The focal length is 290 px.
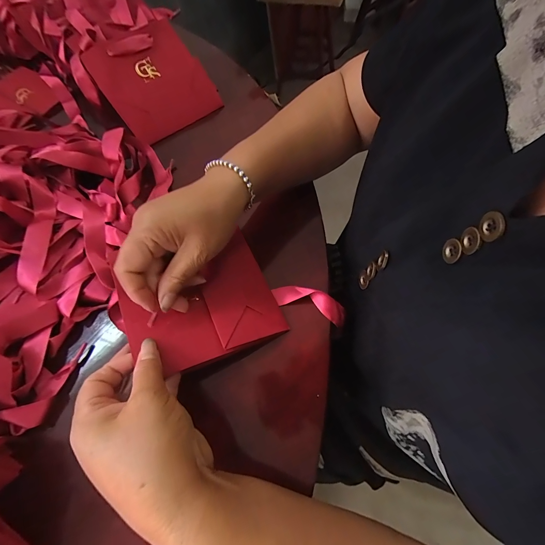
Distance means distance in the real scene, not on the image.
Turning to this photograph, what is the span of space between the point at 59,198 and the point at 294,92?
1.62 m

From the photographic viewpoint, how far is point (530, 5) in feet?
0.51

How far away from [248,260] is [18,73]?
1.816 ft

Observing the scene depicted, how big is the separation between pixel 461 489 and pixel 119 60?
58.5 cm

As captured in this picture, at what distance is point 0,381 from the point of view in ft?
0.81

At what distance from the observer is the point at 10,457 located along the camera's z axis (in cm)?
24.0

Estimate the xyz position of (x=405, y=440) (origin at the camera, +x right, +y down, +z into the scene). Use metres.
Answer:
(0.110, 0.139, 0.240)

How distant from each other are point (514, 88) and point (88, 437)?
31.2 cm

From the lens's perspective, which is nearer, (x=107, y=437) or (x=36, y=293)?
(x=107, y=437)

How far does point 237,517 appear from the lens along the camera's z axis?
16.5 centimetres

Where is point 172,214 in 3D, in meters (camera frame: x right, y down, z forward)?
(-0.075, -0.043, 0.218)

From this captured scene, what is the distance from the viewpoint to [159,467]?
6.35 inches

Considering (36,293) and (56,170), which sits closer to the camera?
(36,293)

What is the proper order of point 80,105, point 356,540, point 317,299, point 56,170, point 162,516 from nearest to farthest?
1. point 162,516
2. point 356,540
3. point 317,299
4. point 56,170
5. point 80,105

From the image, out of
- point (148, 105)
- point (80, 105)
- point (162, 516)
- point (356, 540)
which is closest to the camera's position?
point (162, 516)

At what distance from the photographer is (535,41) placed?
144 mm

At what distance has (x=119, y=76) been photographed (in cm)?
39.7

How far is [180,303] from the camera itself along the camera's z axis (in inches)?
10.12

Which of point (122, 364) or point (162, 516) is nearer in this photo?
point (162, 516)

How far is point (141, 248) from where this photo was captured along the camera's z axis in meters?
0.22

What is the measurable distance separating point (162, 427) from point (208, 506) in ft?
0.16

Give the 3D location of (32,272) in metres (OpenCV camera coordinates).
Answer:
(-0.243, 0.000, 0.293)

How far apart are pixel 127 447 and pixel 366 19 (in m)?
2.72
